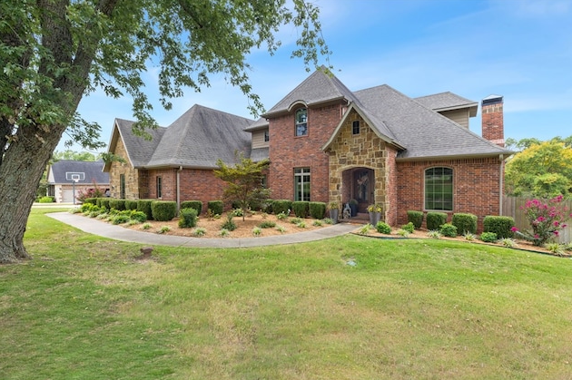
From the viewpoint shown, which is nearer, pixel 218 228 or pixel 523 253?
pixel 523 253

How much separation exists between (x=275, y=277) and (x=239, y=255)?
6.24 feet

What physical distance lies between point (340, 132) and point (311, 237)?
589 cm

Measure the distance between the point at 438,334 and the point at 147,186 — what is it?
57.3ft

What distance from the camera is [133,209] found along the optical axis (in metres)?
14.8

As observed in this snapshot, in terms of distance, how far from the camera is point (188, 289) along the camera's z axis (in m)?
5.07

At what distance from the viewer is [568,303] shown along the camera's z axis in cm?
475

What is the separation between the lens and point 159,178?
15.8m

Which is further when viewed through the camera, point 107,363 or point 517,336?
point 517,336

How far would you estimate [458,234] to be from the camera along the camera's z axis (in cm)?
1039

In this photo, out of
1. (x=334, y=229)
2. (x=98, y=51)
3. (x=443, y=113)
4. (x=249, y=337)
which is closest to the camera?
(x=249, y=337)

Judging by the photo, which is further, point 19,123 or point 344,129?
point 344,129

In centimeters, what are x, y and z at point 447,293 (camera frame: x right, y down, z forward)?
(326, 209, 499)

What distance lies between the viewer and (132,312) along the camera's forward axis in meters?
4.19

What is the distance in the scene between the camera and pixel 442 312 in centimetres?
421

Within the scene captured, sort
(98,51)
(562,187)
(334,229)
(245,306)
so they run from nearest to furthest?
(245,306) → (98,51) → (334,229) → (562,187)

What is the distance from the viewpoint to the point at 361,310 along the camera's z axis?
14.0ft

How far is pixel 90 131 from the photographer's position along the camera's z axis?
713 cm

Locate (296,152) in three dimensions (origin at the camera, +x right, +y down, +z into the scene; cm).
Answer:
(64, -227, 1518)

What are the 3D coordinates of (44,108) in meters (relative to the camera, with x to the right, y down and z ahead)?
(-4.40, -1.49, 4.54)

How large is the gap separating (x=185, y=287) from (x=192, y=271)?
998 millimetres

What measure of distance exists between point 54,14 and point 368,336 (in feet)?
26.4

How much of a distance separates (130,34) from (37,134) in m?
3.49
